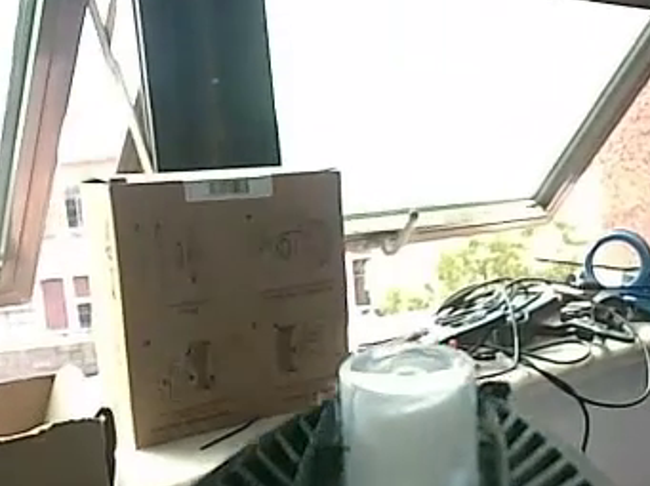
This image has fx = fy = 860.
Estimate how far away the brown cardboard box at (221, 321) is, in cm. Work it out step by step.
Actual span ~ 17.9 cm
Edges: (210, 172), (229, 423)
Span in pixels = sqrt((229 - 210)**2 + (423 - 172)**2) = 252 px
Depth = focal length * actual span / span in pixels = 860 * 17.9 / 252 = 61.1 cm
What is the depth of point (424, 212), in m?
1.342
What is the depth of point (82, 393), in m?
0.498
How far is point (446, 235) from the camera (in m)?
1.382
